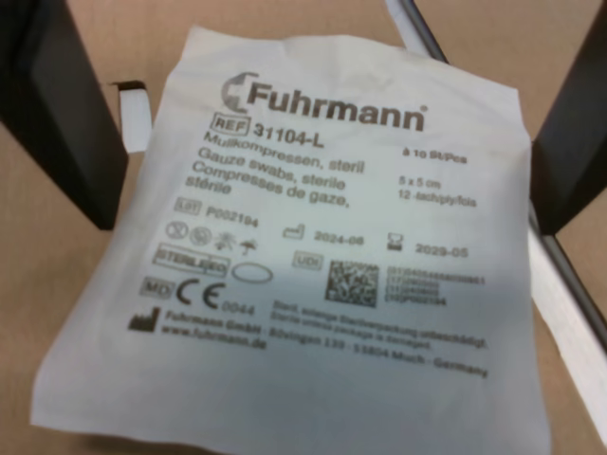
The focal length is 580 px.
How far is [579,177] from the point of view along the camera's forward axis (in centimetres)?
9.9

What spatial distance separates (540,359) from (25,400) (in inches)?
3.92

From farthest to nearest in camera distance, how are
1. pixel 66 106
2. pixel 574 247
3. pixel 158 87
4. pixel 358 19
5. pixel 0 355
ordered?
pixel 358 19 > pixel 158 87 > pixel 574 247 > pixel 0 355 > pixel 66 106

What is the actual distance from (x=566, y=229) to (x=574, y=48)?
0.07 m

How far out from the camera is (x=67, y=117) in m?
0.09

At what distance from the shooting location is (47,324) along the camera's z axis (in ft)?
0.39

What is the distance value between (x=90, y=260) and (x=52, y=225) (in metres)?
0.01

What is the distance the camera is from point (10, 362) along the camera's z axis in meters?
0.12

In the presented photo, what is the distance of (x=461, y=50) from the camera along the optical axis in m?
0.18

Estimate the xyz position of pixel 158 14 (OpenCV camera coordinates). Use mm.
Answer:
(-46, -66, 185)

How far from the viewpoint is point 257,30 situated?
182 mm

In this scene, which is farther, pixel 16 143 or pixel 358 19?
pixel 358 19

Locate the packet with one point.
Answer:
[313,266]

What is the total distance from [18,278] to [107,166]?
35 millimetres

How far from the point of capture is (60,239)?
13.2cm

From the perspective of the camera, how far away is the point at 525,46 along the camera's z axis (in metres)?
0.18

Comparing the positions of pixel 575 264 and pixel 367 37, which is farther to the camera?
pixel 367 37

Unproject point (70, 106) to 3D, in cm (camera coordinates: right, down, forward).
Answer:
(-3.8, -1.9, 9.6)
